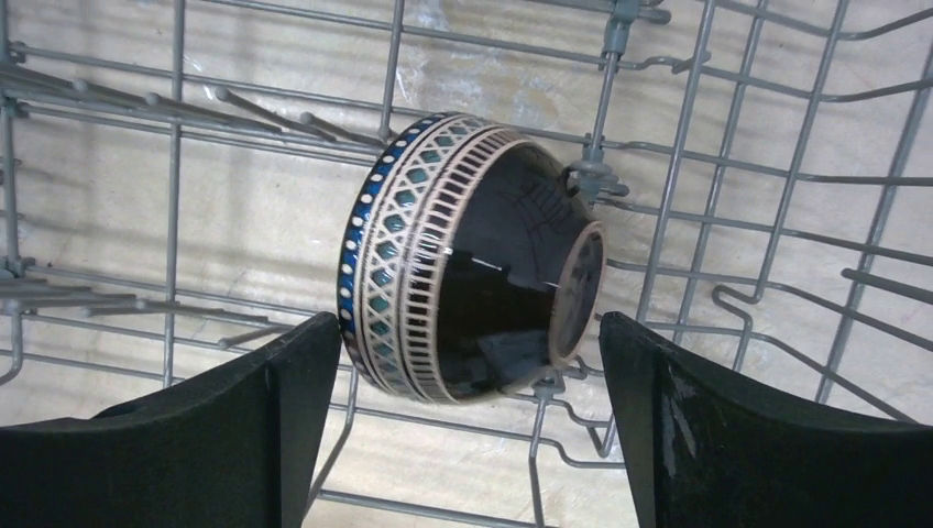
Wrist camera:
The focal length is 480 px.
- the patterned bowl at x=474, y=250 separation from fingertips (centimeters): 2.4
